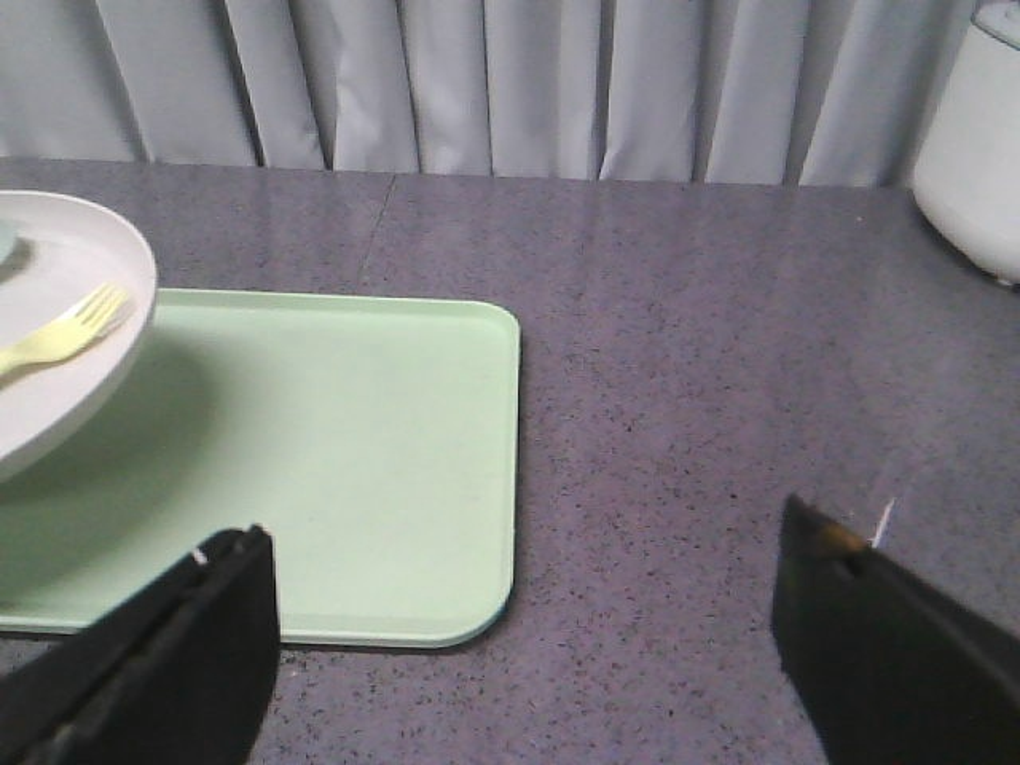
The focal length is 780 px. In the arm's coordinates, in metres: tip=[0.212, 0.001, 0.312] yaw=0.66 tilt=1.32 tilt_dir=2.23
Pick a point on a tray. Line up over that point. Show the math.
Tray: at (345, 423)
Going straight down, the gripper lands: below the picture
Offset right in the picture ≈ -0.097 m
Offset up in the picture ≈ 0.268 m
Picture right, in the arm's axes = (cos(yaw), sin(yaw)) = (cos(0.66), sin(0.66)) = (0.790, 0.613)
Picture up, in the arm's axes = (-sin(yaw), cos(yaw)) = (-0.613, 0.790)
Move = offset right * picture right + offset up * picture up = -0.097 * (0.790, 0.613) + 0.268 * (-0.613, 0.790) = (-0.241, 0.152) m
Goal = tip + move = (0.212, 0.001) + (-0.241, 0.152) = (-0.029, 0.153) m
Length of the move = sqrt((-0.241)^2 + 0.152^2) = 0.285 m
Lined up before moving (within 0.02 m)? 0.285 >= 0.02, so no
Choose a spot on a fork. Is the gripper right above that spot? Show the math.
Fork: at (90, 317)
Going straight down, the gripper lands: below the picture
Offset right in the picture ≈ -0.218 m
Offset up in the picture ≈ 0.268 m
Picture right, in the arm's axes = (cos(yaw), sin(yaw)) = (cos(0.66), sin(0.66)) = (0.790, 0.613)
Picture up, in the arm's axes = (-sin(yaw), cos(yaw)) = (-0.613, 0.790)
Move = offset right * picture right + offset up * picture up = -0.218 * (0.790, 0.613) + 0.268 * (-0.613, 0.790) = (-0.337, 0.078) m
Goal = tip + move = (0.212, 0.001) + (-0.337, 0.078) = (-0.125, 0.079) m
Length of the move = sqrt((-0.337)^2 + 0.078^2) = 0.346 m
Lined up (within 0.02 m)? 0.346 >= 0.02, so no
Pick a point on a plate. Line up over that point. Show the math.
Plate: at (75, 246)
Going straight down, the gripper lands: below the picture
Offset right in the picture ≈ -0.243 m
Offset up in the picture ≈ 0.318 m
Picture right, in the arm's axes = (cos(yaw), sin(yaw)) = (cos(0.66), sin(0.66)) = (0.790, 0.613)
Picture up, in the arm's axes = (-sin(yaw), cos(yaw)) = (-0.613, 0.790)
Move = offset right * picture right + offset up * picture up = -0.243 * (0.790, 0.613) + 0.318 * (-0.613, 0.790) = (-0.387, 0.102) m
Goal = tip + move = (0.212, 0.001) + (-0.387, 0.102) = (-0.175, 0.103) m
Length of the move = sqrt((-0.387)^2 + 0.102^2) = 0.400 m
Lined up before moving (within 0.02 m)? 0.400 >= 0.02, so no
